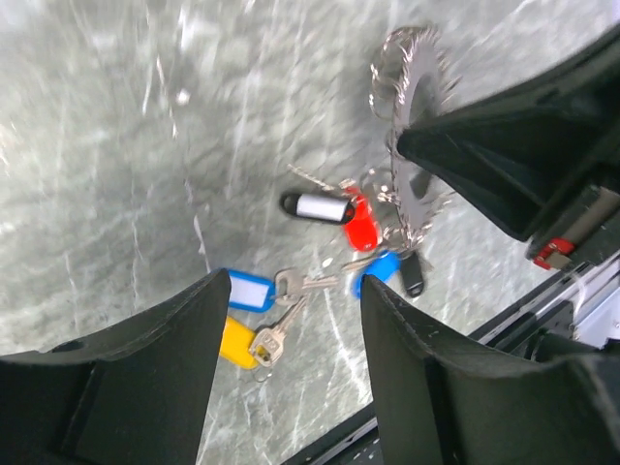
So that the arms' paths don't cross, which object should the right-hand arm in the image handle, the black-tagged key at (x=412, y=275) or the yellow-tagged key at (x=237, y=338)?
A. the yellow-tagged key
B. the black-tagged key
B.
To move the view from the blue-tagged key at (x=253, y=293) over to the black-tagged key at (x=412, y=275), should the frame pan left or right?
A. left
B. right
B.
